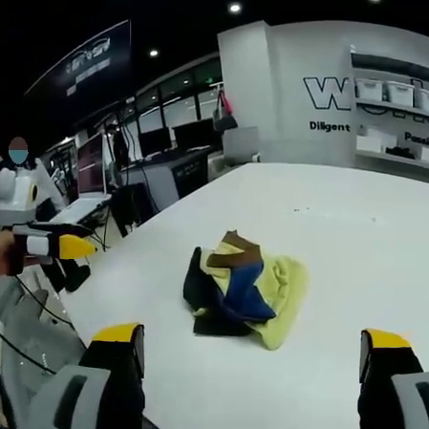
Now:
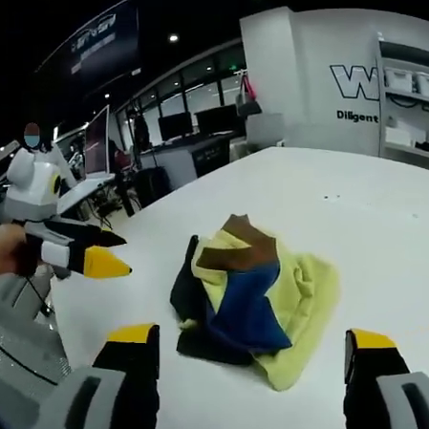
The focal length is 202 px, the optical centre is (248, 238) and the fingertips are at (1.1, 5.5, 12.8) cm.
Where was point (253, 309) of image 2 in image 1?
[247, 293]
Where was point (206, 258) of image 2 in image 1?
[214, 260]
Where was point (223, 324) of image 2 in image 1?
[230, 303]
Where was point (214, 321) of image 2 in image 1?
[225, 302]
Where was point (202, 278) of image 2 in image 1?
[212, 274]
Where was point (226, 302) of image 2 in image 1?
[231, 288]
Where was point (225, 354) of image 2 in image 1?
[231, 329]
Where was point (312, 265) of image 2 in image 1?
[287, 263]
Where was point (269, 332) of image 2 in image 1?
[260, 307]
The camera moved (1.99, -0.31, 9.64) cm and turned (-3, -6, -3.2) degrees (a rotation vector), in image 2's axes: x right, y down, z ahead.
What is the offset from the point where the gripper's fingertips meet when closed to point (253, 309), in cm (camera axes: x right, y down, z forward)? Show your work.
Same point in image 1: (247, 293)
Lens distortion: small
With the camera's turn undone = (247, 293) rotated by (3, 6, 3.2) degrees = (265, 282)
Shift in y = 282 - 309 = -27 px
Pixels from centre = 282 - 238 = 44 px
Depth = (focal length * move down - pixels from centre * move ahead) / shift = (202 * (-0.31) - 44 * 9.64) / (-27) = (-62.62 - 424.16) / (-27) = -486.78 / (-27) = 18.0 cm
Right of the camera: about 0.5 cm
Down from the camera: about 6.6 cm
From the fingertips = (right, down, depth) - fingertips = (0.5, 6.6, 18.0) - (1.1, 5.5, 12.8) = (-0.6, 1.1, 5.2) cm
Would closing now pinch that exact spot? no
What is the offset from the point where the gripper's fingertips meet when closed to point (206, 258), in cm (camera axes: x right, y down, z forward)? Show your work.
Same point in image 1: (214, 260)
Lens distortion: small
With the camera's turn undone = (214, 260) rotated by (3, 6, 3.2) degrees = (235, 248)
Shift in x = 235 - 206 = 29 px
Pixels from centre = 235 - 248 = -13 px
Depth = (focal length * move right - pixels from centre * move ahead) / shift = (202 * 1.99 - (-13) * 9.64) / 29 = (401.98 - (-125.32)) / 29 = 527.3 / 29 = 18.2 cm
Right of the camera = (x - centre x) * depth / focal length = (206 - 248) * 18.2 / 202 = -3.8 cm
Down from the camera = (y - centre y) * depth / focal length = (258 - 238) * 18.2 / 202 = 1.8 cm
From the fingertips = (right, down, depth) - fingertips = (-3.8, 1.8, 18.2) - (1.1, 5.5, 12.8) = (-4.9, -3.7, 5.4) cm
Would closing now pinch that exact spot? no
